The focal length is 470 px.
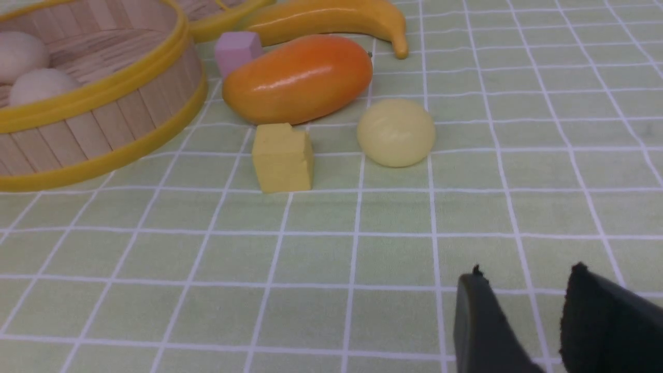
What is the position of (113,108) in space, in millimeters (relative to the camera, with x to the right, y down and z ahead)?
(-167, -63, 345)

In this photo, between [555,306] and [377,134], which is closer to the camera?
[555,306]

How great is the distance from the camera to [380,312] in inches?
9.96

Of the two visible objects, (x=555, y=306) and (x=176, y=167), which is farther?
(x=176, y=167)

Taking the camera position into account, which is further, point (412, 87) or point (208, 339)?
point (412, 87)

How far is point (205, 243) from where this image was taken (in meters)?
0.304

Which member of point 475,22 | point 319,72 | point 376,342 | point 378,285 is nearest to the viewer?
point 376,342

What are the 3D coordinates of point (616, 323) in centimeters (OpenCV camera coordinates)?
(5.6, 2.6, 9.6)

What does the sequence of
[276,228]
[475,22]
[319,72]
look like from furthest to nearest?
[475,22], [319,72], [276,228]

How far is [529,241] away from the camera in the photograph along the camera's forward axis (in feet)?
0.910

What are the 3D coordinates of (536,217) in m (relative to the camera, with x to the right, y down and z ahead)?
(0.120, 0.014, 0.290)

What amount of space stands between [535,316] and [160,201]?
255 millimetres

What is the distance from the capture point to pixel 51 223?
335 mm

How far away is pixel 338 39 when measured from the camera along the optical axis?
0.386 meters

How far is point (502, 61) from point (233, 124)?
249 millimetres

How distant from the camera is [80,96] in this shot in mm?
326

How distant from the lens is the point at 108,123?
348 mm

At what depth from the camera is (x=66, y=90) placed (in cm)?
34.6

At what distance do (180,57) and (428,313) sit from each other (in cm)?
28.6

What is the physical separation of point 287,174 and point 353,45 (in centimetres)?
13.1

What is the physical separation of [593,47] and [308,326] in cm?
36.8

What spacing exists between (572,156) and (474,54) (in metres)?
0.164

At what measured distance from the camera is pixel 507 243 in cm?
27.7
